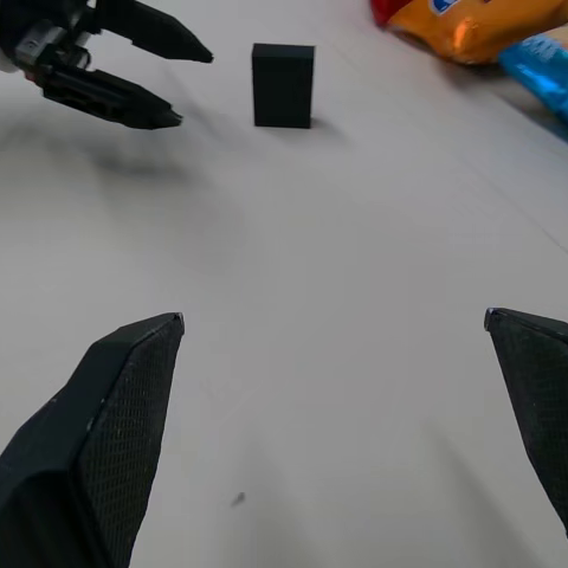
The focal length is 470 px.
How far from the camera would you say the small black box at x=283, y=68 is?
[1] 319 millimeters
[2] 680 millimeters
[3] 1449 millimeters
1
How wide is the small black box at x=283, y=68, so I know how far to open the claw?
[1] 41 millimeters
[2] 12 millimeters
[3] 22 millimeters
1
